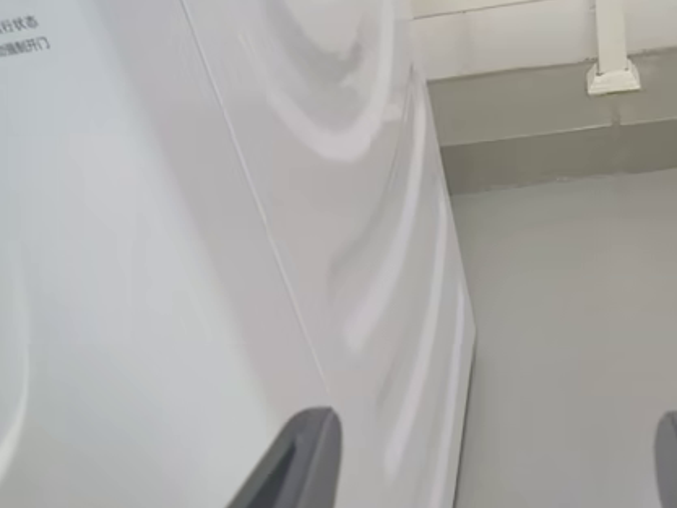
- Please report the distance between the lens and point (585, 124). Round it.
- 106 cm
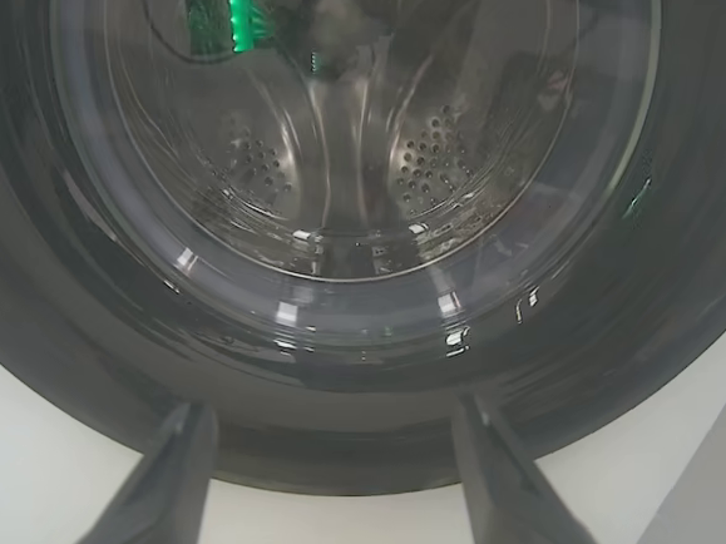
- Please report the distance between the lens and point (566, 308). Round it.
- 36 cm
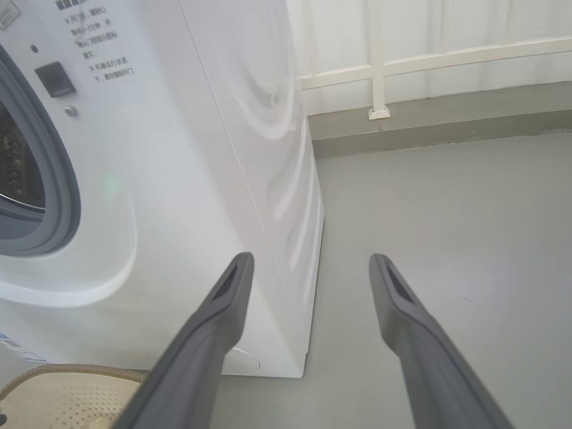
- Please report the distance between the lens and the round filter cap at (242, 361). Round it.
- 41 cm
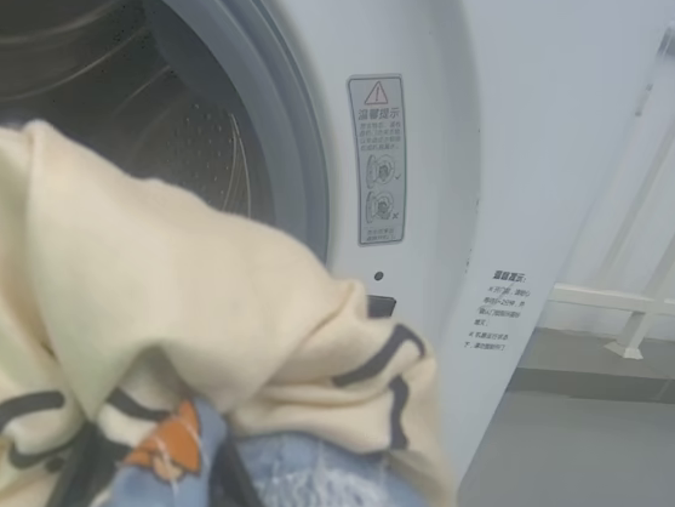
- Please report the distance between the lens and point (252, 45). Round it.
- 26 cm
